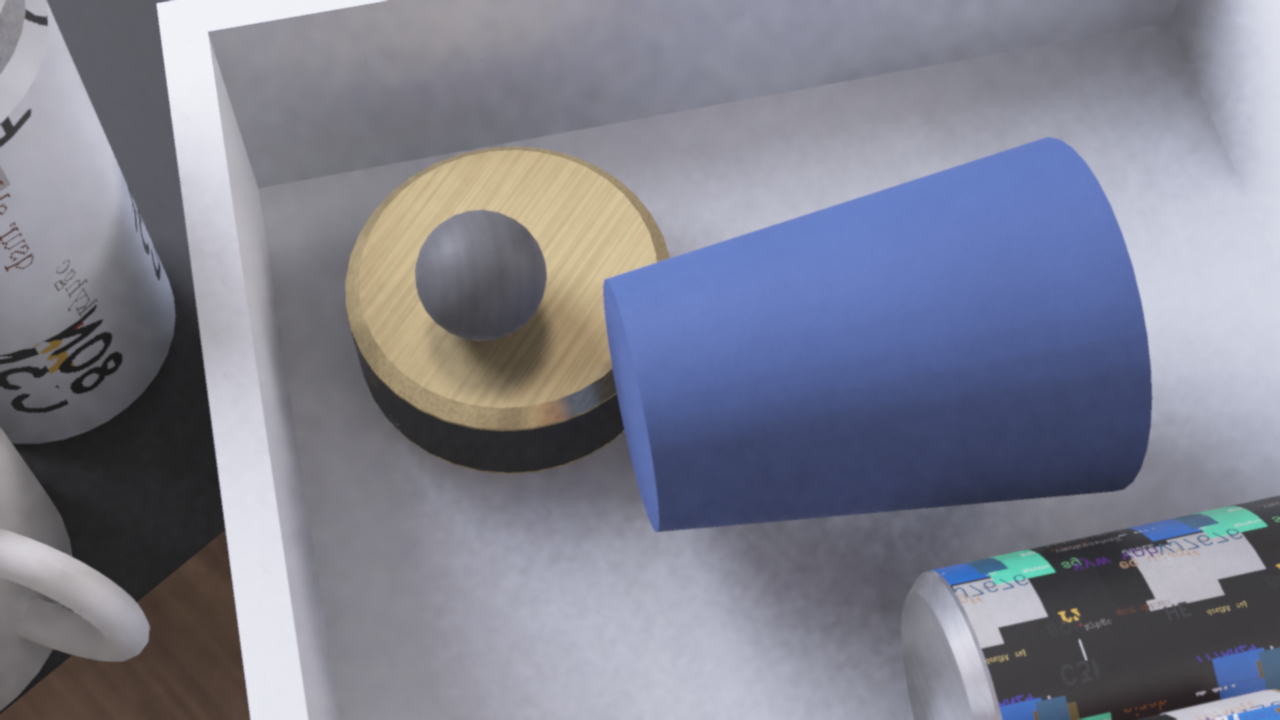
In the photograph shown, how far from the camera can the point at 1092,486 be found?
0.423 m

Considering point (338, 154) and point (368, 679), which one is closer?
point (368, 679)

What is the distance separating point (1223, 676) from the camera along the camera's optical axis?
391 millimetres

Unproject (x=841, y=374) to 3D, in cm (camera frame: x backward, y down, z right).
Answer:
(-39.7, 0.3, 4.4)

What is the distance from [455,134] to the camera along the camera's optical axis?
1.709 ft

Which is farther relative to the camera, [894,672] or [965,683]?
[894,672]

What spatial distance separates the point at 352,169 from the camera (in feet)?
1.721

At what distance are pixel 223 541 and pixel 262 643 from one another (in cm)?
9.6

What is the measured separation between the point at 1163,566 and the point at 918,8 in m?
0.189

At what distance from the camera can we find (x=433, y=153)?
1.727 feet

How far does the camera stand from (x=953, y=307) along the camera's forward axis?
1.302 feet

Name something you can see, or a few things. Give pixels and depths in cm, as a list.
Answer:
- cup (890, 353): 39.7 cm

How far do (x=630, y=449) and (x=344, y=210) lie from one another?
0.408 feet

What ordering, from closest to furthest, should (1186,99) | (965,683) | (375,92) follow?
(965,683) < (375,92) < (1186,99)

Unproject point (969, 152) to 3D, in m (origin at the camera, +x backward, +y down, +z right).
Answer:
(-0.530, -0.060, 0.096)

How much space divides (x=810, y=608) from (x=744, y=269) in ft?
0.336

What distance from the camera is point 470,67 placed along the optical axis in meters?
0.495

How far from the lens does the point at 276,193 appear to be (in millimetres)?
521
